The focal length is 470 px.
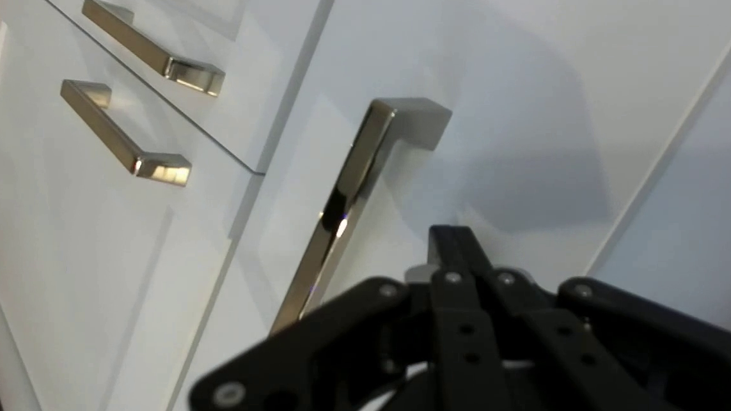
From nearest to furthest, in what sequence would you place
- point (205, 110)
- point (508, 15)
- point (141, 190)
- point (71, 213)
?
point (508, 15), point (205, 110), point (141, 190), point (71, 213)

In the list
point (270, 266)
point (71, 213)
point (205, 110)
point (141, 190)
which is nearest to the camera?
point (270, 266)

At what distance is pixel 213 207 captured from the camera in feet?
0.870

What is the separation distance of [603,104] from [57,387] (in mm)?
465

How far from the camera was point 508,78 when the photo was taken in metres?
0.169

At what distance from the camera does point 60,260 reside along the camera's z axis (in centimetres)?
40.5

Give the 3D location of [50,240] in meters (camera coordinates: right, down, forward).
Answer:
(-0.280, 0.031, 0.418)

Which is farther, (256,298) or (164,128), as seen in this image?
(164,128)

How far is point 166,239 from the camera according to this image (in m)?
0.297

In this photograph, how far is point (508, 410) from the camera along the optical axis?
2.89 inches

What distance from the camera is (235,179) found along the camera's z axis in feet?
0.834

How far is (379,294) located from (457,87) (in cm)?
9.8

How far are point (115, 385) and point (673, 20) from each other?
0.383 metres

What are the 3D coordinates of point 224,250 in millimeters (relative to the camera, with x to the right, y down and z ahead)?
(-78, 25, 260)

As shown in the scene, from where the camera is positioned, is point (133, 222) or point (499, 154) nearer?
point (499, 154)

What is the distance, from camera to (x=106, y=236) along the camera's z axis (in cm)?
34.8

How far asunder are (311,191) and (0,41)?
51.2 cm

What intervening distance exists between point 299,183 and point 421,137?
0.074 m

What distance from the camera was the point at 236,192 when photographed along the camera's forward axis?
0.833 feet

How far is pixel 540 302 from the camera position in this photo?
4.52 inches

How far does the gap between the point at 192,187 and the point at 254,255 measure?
66mm

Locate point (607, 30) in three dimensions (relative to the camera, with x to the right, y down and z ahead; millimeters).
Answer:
(78, -56, 151)

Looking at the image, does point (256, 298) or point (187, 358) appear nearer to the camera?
point (256, 298)
